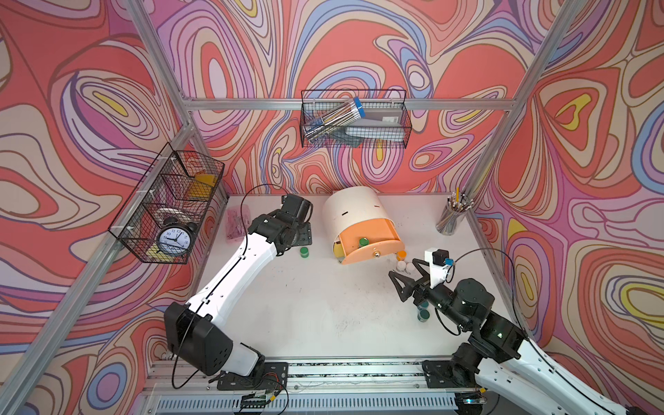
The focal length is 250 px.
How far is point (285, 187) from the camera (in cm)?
122.5
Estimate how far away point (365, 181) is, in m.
1.218
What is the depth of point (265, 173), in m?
1.166
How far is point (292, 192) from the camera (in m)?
1.251
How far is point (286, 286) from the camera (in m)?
0.934
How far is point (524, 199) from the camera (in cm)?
88.8
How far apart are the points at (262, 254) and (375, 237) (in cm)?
45.6
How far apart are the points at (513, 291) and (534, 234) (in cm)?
25.1
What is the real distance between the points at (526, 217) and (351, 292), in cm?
66.7
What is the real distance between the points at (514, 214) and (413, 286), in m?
0.613
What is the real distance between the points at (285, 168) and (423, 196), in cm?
68.0
